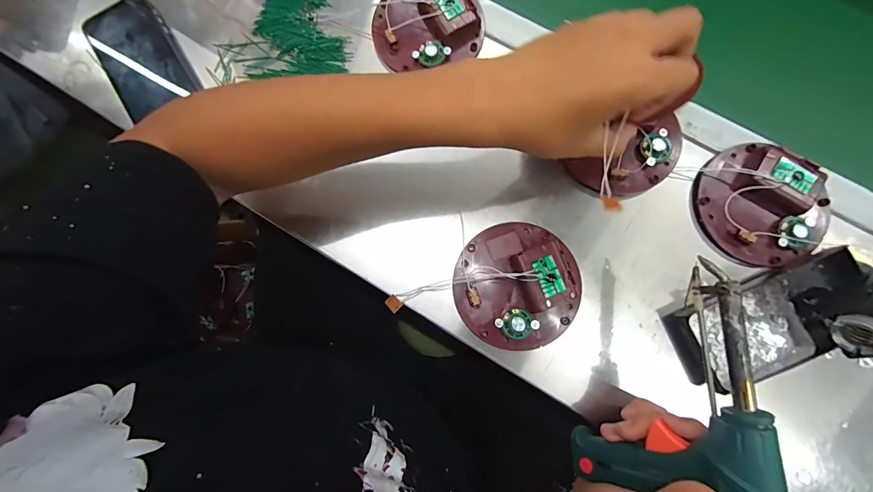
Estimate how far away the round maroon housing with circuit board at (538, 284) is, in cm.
35.7
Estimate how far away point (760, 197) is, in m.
0.348
